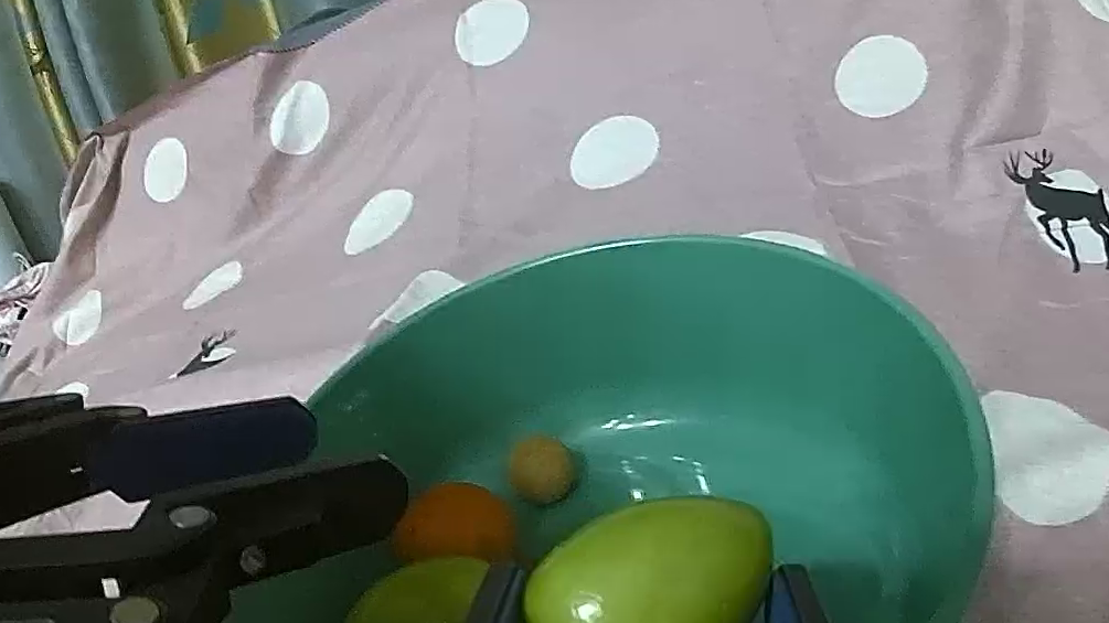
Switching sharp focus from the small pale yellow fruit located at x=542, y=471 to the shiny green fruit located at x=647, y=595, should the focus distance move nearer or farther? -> nearer
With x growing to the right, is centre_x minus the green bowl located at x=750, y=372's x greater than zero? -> no
